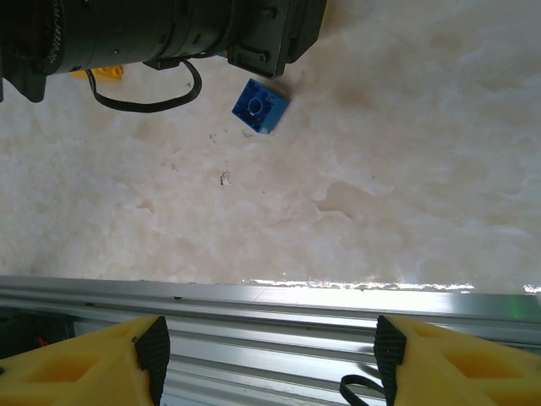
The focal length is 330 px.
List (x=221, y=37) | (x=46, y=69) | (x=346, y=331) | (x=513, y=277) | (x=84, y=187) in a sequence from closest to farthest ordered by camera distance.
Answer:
(x=46, y=69), (x=221, y=37), (x=513, y=277), (x=346, y=331), (x=84, y=187)

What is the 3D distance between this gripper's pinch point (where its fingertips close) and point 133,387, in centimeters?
3.7

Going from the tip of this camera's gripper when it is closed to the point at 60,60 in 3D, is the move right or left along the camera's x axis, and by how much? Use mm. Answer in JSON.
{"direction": "left", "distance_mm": 74}

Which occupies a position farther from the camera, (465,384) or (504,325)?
(504,325)

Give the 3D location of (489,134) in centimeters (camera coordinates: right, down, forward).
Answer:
(14.4, -4.7, 21.6)

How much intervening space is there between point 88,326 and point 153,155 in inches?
10.21

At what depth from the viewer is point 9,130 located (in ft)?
1.53

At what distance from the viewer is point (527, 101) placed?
20.5 centimetres

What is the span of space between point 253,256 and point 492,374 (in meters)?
0.25

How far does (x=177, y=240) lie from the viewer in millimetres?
348

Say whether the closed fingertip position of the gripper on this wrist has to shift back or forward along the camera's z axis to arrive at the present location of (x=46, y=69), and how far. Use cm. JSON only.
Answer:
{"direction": "forward", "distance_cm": 2.6}

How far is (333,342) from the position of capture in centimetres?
28.4

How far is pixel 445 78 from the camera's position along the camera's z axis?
0.22 m

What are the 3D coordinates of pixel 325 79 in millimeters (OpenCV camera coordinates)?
(43, -99, 260)

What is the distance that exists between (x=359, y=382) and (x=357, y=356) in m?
0.02

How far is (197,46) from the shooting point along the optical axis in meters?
0.17

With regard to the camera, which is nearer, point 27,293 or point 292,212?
point 292,212

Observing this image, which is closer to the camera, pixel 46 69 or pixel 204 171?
pixel 46 69

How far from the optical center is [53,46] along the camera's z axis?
0.368 ft

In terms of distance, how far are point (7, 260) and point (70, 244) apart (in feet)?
0.56

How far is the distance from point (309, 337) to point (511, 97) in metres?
0.24

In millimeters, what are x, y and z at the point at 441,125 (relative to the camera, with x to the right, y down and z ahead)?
(118, -56, 228)

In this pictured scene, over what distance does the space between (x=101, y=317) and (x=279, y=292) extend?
0.26 m

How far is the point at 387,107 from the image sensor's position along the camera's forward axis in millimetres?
242

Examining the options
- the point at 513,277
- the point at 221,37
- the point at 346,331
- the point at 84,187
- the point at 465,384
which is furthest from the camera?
the point at 84,187

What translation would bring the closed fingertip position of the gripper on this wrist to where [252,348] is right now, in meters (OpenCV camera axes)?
(-0.018, 0.103, 0.229)

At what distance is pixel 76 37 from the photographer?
0.367 ft
